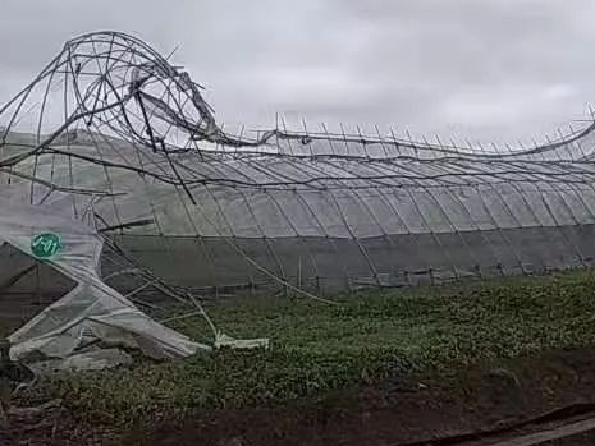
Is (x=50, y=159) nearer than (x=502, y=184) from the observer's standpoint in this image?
Yes

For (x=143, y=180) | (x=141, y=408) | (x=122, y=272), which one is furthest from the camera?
(x=143, y=180)

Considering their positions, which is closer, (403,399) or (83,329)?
(403,399)

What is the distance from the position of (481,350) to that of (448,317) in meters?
2.69

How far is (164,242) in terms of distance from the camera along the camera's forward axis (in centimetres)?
1614

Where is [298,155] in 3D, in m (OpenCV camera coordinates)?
(0.03, -1.50, 23.22)

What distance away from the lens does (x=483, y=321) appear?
12175 millimetres

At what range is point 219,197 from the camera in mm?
17479

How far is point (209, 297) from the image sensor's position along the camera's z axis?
15.8 m

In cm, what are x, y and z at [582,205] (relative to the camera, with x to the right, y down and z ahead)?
(617, -39, 2227)

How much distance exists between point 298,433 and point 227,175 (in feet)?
35.7

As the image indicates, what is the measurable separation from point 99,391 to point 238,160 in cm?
1141

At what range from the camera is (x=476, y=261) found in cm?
1919

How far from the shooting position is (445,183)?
20.9 meters

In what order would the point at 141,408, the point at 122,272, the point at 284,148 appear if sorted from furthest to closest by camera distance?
1. the point at 284,148
2. the point at 122,272
3. the point at 141,408

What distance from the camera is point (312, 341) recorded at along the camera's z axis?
1093cm

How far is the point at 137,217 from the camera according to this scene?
16.3 meters

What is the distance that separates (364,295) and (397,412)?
290 inches

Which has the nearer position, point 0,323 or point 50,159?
point 0,323

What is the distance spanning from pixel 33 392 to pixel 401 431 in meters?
3.28

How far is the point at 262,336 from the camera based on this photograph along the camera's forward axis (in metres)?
11.6

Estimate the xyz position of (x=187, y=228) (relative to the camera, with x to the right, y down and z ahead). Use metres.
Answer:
(-1.72, 0.08, 16.51)

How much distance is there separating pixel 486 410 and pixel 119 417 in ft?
10.2
